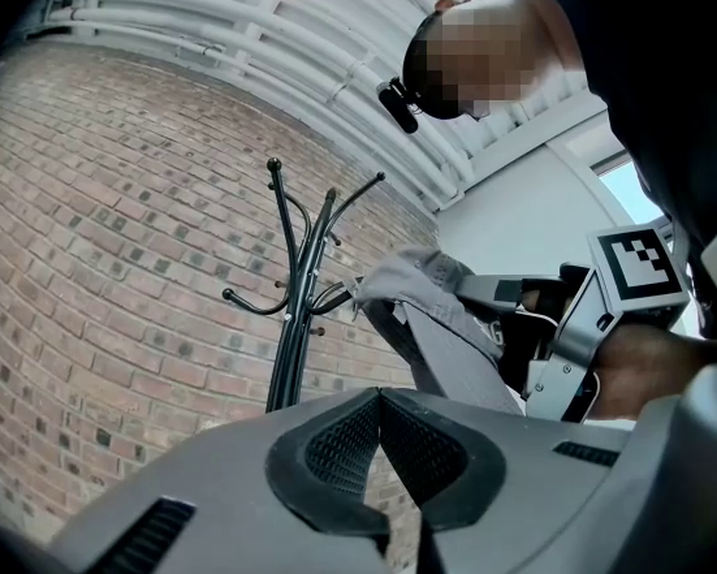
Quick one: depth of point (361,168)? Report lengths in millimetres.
1143 millimetres.
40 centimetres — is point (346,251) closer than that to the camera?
No.
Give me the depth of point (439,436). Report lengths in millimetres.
59 millimetres.
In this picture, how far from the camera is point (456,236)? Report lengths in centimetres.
134.0 centimetres.
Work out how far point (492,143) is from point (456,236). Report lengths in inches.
33.8 inches.
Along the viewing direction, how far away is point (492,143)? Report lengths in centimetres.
116.2 centimetres.
